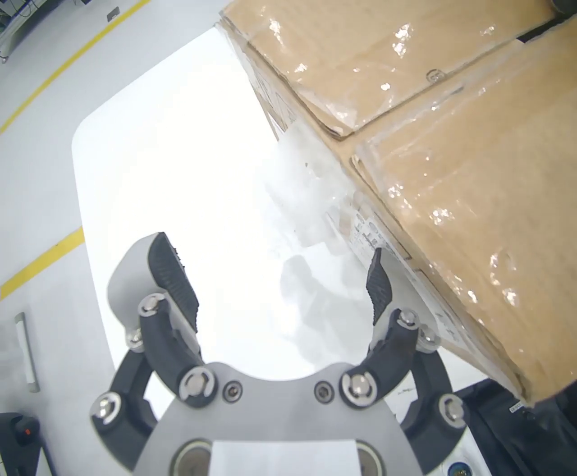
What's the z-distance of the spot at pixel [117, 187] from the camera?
332 mm
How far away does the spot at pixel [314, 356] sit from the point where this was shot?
225 mm
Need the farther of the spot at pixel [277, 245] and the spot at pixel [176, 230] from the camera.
The spot at pixel [176, 230]
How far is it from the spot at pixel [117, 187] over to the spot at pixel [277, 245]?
283 mm
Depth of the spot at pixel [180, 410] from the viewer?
54 mm
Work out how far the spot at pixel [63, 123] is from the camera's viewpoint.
1353 mm
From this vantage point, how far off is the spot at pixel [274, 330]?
240 mm
